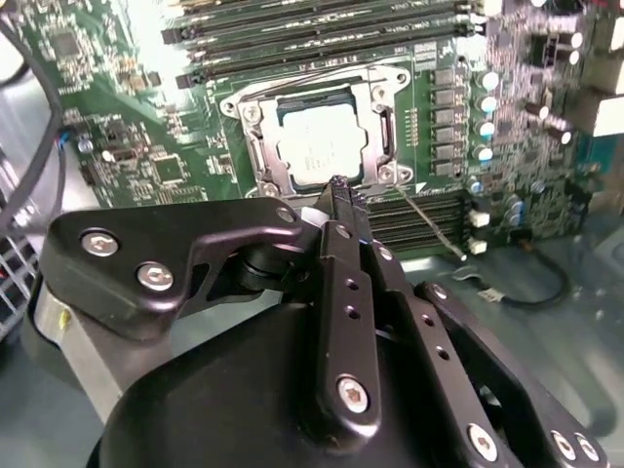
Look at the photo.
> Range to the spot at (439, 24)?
190 mm
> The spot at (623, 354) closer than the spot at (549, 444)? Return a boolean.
False
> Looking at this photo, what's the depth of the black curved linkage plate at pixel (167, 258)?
76 mm
